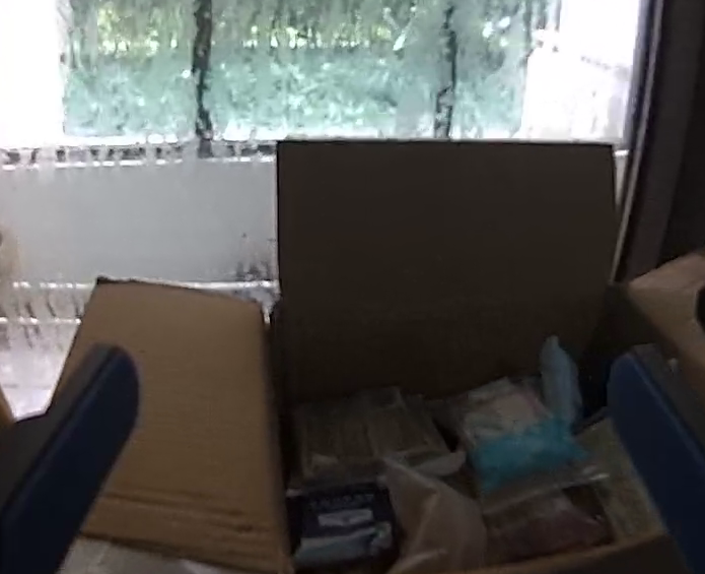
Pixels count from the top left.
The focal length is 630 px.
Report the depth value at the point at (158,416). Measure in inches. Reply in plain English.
In this image, the depth of the point at (158,416) is roughly 11.8in.

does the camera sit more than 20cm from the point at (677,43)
yes

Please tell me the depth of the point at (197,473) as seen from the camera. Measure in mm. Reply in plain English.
In camera coordinates, the point at (197,473) has a depth of 275mm.

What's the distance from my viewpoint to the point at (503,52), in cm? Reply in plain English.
The distance from the camera to the point at (503,52) is 44.4cm.

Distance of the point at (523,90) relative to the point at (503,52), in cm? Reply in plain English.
The distance from the point at (503,52) to the point at (523,90) is 3.7cm.

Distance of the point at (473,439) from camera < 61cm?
yes

